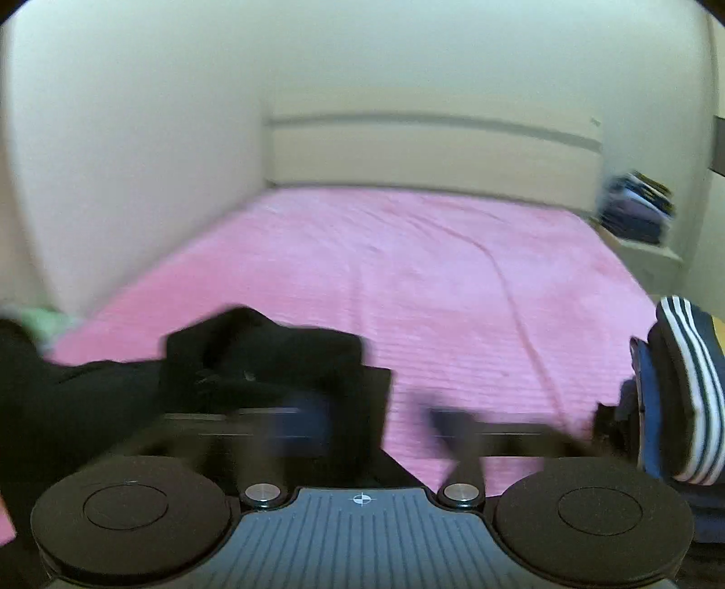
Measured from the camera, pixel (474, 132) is 124.6 cm away.
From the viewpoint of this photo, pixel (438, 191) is 139.1 cm away.
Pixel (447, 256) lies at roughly 83.9 cm from the camera.
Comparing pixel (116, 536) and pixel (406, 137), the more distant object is pixel (406, 137).
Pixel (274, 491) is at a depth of 6.0 cm.
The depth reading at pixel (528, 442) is 7.8 cm.
